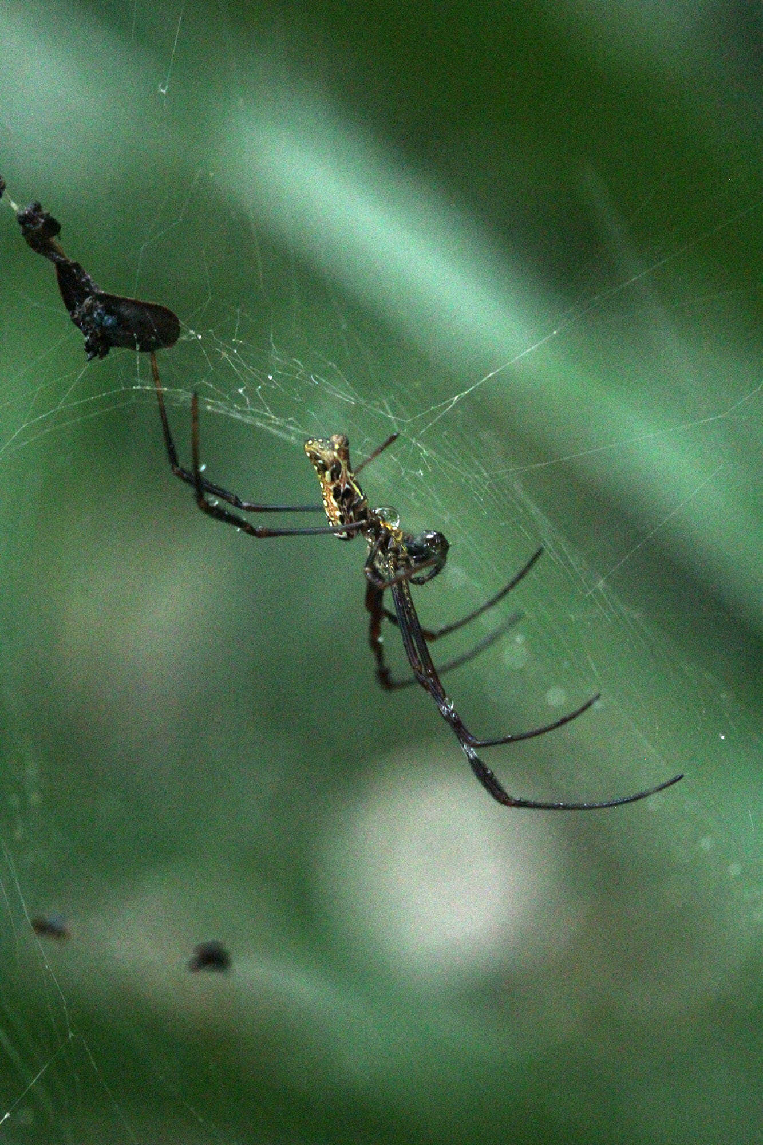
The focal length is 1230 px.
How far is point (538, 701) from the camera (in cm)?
17.7
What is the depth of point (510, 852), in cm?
18.2
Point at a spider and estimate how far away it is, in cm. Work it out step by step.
Position in the image: (379, 575)
Edge pixels: (150, 355), (622, 804)
Size in the image = √((622 − 150)² + (804 − 355)²) = 651 px
True size ≈ 7.0 cm
Depth = focal length × true size ÷ size in the image = 1230 × 7.0 ÷ 651 = 13.2 cm
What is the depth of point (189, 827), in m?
0.177
